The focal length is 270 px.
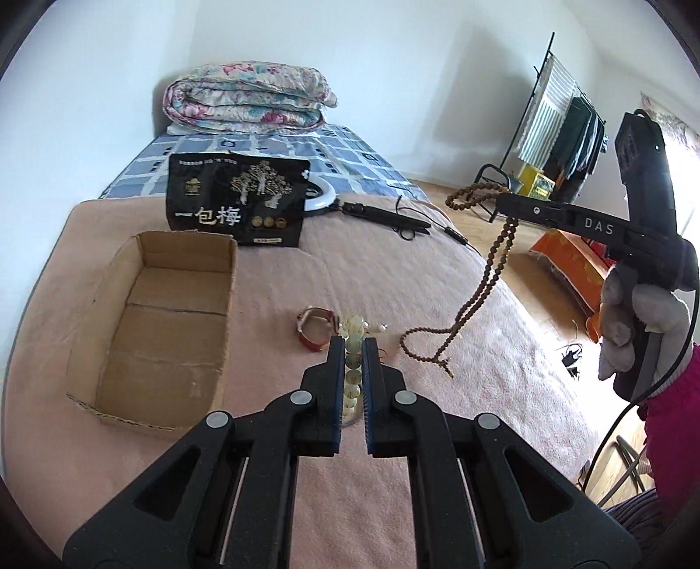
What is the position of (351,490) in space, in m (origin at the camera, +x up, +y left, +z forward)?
(-0.213, 0.000, 0.206)

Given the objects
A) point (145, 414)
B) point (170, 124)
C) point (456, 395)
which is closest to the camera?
point (145, 414)

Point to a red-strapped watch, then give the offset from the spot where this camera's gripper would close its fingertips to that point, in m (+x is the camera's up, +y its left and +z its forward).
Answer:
(315,334), offset (-0.041, 0.045, 0.212)

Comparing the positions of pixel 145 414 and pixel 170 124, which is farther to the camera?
pixel 170 124

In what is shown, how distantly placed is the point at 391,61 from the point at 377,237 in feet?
4.819

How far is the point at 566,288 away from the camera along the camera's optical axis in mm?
1400

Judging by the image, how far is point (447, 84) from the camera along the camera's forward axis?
1.468 m

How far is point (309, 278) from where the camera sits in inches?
16.34

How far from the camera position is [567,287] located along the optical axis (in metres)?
1.385

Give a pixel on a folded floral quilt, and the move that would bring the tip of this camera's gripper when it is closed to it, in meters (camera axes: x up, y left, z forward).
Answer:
(250, 99), offset (0.753, 0.410, 0.740)

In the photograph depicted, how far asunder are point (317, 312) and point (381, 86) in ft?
5.403

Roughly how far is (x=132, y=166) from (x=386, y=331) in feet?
2.895

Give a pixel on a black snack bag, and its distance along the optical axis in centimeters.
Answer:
[236, 199], 39.2 centimeters

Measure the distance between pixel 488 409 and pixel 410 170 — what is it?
6.304 feet

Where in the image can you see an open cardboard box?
(153,328)

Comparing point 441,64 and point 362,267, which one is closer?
point 362,267

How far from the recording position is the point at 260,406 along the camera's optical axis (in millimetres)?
250

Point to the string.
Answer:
[485, 282]

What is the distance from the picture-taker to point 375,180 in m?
0.826

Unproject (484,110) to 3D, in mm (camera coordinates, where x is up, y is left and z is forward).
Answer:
(1322, -1073, 1667)

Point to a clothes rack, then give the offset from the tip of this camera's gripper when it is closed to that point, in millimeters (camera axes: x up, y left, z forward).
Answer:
(560,131), offset (1240, -1758, 1367)

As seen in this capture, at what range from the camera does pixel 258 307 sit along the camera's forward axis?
0.347 meters

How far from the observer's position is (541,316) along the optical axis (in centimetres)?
108.9
